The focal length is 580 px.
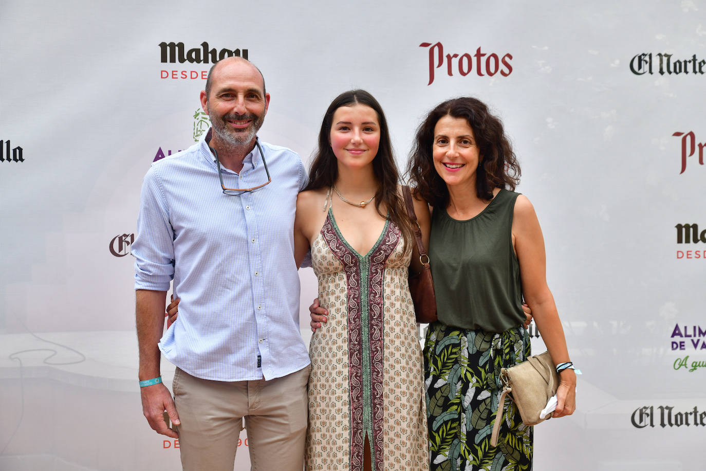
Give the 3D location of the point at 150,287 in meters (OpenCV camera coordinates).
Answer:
(-0.66, 0.17, 1.89)

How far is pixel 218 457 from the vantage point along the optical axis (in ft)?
6.18

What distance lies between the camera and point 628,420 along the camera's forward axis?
3031 millimetres

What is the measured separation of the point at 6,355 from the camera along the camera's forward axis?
278 cm

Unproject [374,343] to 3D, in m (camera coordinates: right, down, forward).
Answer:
(0.07, 0.36, 1.92)

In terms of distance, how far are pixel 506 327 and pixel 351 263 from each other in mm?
554

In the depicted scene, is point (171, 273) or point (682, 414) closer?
point (171, 273)

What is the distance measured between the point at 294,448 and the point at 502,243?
3.17 ft

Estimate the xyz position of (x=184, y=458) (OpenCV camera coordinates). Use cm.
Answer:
(-56, 74, 190)

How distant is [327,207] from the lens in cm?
202

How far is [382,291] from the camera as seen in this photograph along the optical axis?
6.32ft

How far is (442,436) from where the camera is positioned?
193 cm

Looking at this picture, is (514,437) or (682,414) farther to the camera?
(682,414)

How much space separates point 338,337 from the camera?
6.26 ft

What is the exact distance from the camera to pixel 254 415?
6.32 feet

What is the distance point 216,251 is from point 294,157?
476 millimetres

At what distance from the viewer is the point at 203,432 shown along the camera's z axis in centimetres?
185

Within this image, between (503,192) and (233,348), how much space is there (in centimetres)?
104

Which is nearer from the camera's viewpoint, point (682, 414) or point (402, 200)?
point (402, 200)

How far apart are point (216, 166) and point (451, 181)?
2.55 ft

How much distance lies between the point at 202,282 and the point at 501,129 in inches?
44.4
